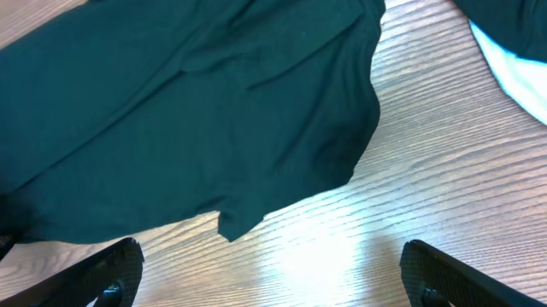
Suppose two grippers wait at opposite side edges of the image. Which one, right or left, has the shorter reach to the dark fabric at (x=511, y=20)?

right

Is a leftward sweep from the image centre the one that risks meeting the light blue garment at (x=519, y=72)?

no

